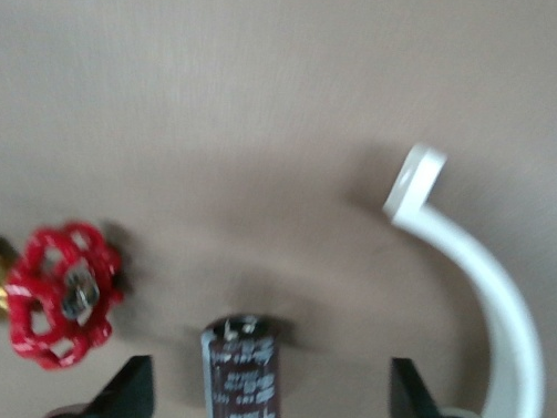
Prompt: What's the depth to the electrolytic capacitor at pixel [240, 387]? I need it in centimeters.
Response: I'd say 15 cm.

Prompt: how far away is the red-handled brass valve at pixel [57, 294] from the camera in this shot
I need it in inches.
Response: Depth: 5 in.

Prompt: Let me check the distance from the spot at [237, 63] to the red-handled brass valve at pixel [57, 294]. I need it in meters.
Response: I get 0.10 m.

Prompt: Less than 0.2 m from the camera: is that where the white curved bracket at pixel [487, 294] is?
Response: Yes.

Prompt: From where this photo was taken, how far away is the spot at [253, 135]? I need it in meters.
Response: It's 0.17 m away.

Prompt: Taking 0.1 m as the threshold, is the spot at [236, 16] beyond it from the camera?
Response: Yes.

